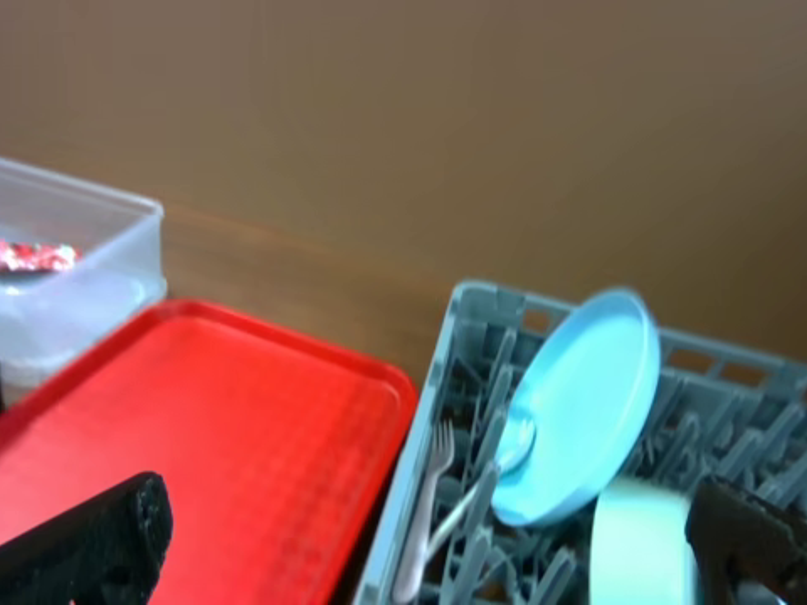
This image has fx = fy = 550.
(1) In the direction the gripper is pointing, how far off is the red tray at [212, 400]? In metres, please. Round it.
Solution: 0.34 metres
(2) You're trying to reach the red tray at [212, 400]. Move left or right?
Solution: Left
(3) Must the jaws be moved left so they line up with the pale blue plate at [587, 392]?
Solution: No
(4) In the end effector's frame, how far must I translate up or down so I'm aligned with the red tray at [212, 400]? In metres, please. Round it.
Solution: 0.21 metres down
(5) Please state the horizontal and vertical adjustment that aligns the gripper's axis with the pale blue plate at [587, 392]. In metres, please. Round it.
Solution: 0.12 metres to the right, 0.16 metres down
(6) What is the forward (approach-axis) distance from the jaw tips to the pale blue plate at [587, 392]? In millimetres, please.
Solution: 276 millimetres
